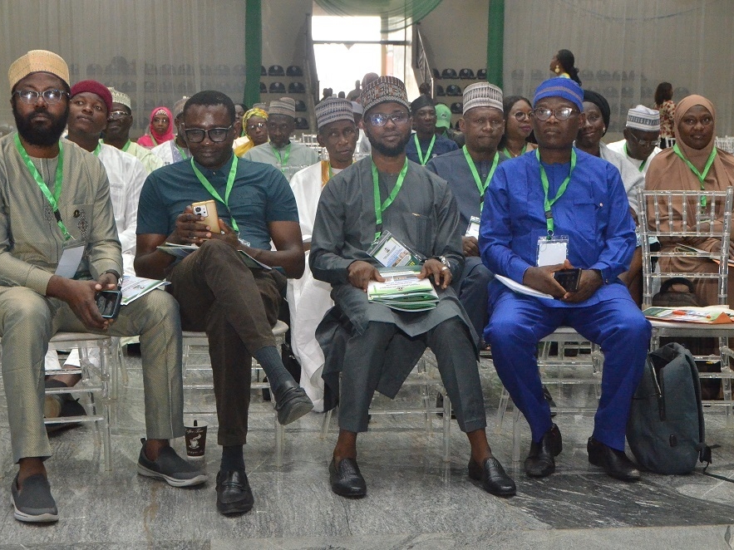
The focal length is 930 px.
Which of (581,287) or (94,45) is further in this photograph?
(94,45)

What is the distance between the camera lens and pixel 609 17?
16.3 m

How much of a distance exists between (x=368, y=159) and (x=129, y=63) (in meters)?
13.5

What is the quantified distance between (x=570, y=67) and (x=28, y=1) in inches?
465

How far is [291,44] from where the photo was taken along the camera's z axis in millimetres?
17821

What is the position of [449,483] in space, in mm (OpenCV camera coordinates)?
(297, 754, 3359)

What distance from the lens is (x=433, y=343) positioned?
11.1 feet

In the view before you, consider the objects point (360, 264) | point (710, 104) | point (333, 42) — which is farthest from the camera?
point (333, 42)

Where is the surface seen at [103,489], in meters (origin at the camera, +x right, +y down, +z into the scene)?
(-0.92, 0.75, 3.24)

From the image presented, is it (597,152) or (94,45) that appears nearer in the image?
(597,152)

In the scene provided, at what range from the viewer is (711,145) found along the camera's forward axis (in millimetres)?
4751

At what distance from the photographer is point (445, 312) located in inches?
133

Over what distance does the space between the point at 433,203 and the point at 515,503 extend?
4.09 ft

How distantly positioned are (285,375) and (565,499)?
1.06 m

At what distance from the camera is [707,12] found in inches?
648

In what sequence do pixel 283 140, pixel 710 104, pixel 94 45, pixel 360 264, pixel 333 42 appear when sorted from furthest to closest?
pixel 333 42, pixel 94 45, pixel 283 140, pixel 710 104, pixel 360 264

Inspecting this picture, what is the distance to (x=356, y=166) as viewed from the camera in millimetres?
3801

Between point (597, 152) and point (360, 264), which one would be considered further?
point (597, 152)

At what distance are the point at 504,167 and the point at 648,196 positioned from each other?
0.90m

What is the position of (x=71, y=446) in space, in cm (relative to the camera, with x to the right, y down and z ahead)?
(-117, 68, 370)

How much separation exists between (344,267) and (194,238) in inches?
23.0

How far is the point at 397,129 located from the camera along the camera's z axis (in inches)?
149

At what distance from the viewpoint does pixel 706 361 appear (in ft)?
14.0
